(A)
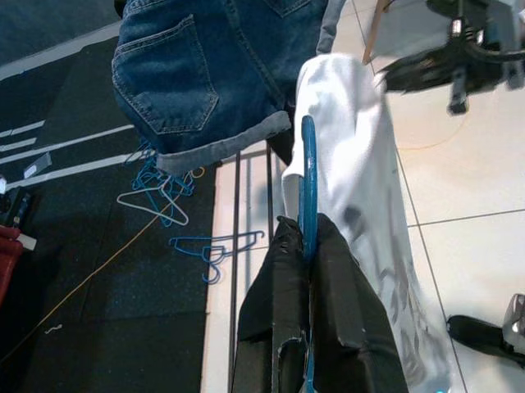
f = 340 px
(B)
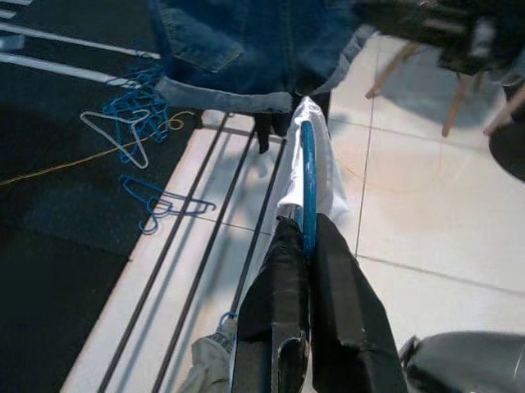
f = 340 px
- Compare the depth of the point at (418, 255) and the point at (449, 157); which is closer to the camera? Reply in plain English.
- Of the point at (418, 255) and the point at (449, 157), nearest the camera position is the point at (418, 255).
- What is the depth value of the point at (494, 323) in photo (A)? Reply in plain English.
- The camera is separated from the point at (494, 323) in photo (A) by 0.802 meters.
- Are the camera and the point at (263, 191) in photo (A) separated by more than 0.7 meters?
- Yep.
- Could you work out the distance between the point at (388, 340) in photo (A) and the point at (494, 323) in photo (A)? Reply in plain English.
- In the real scene, the point at (388, 340) in photo (A) and the point at (494, 323) in photo (A) are separated by 0.956 meters, point to point.
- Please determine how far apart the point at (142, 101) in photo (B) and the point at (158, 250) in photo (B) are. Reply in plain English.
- The Euclidean distance from the point at (142, 101) in photo (B) to the point at (158, 250) in photo (B) measures 0.626 meters.
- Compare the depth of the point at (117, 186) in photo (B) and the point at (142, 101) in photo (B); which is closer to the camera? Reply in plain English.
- Of the point at (142, 101) in photo (B) and the point at (117, 186) in photo (B), the one nearer the lens is the point at (117, 186) in photo (B).
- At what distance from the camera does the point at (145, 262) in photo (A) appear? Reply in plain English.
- The camera is separated from the point at (145, 262) in photo (A) by 1.130 meters.
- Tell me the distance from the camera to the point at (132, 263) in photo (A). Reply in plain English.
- The camera sees the point at (132, 263) in photo (A) at a depth of 1.141 meters.
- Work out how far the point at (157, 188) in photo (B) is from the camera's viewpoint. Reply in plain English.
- The distance between the lens and the point at (157, 188) in photo (B) is 1.087 meters.
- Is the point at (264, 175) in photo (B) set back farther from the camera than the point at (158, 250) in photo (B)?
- Yep.
